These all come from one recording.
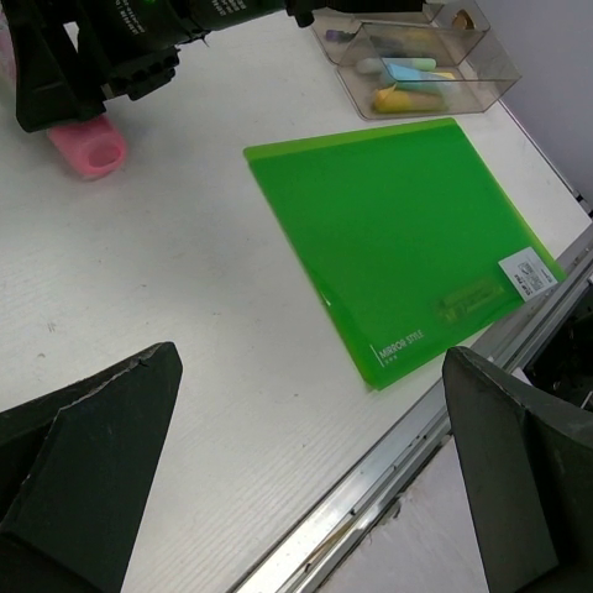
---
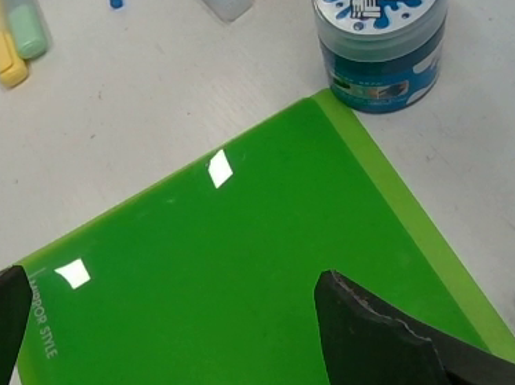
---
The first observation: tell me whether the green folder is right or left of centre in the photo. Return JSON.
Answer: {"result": "right"}
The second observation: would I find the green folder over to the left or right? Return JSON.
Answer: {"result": "left"}
